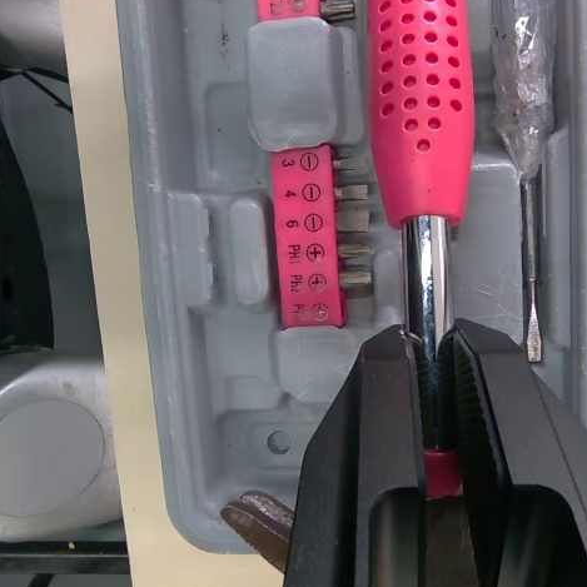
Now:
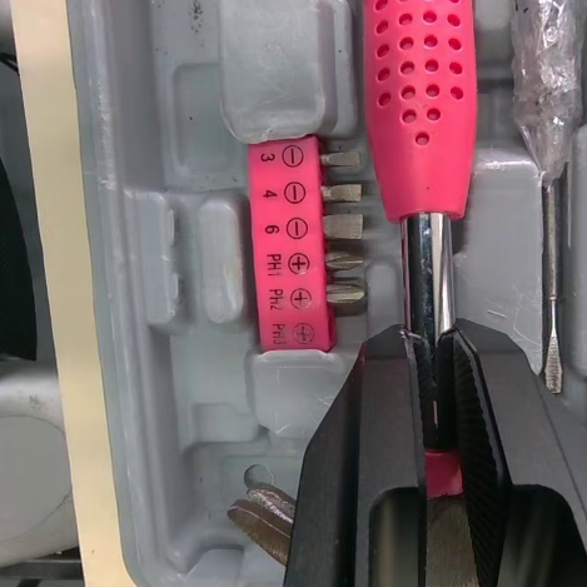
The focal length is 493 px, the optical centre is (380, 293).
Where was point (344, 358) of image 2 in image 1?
[355, 333]
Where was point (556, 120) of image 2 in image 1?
[531, 129]
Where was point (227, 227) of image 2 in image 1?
[254, 222]
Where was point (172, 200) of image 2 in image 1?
[206, 200]
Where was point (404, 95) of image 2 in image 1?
[407, 106]
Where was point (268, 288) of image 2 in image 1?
[289, 274]
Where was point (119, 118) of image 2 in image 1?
[162, 131]
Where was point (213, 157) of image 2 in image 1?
[239, 163]
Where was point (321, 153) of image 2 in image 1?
[333, 159]
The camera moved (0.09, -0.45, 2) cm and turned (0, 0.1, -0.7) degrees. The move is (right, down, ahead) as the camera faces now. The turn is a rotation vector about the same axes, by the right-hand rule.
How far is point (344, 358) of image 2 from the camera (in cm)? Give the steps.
Match in image 1: (355, 333)
Lens distortion: small
Corrected for the turn = (355, 333) rotated by (0, -0.1, 0.7) degrees = (354, 333)
Shift in y = 333 - 358 = -25 px
Pixels from centre = 333 - 293 = 40 px
Depth = (focal length * move down - pixels from centre * move ahead) / shift = (493 * (-0.45) - 40 * 2) / (-25) = (-221.85 - 80) / (-25) = -301.85 / (-25) = 12.1 cm
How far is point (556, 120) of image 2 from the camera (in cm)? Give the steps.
Match in image 1: (531, 129)
Lens distortion: small
Corrected for the turn = (531, 129) rotated by (0, -0.1, 0.7) degrees = (532, 131)
Shift in x = 532 - 556 = -24 px
Pixels from centre = 532 - 380 = 152 px
Depth = (focal length * move right - pixels from centre * move ahead) / shift = (493 * 0.09 - 152 * 2) / (-24) = (44.37 - 304) / (-24) = -259.63 / (-24) = 10.8 cm
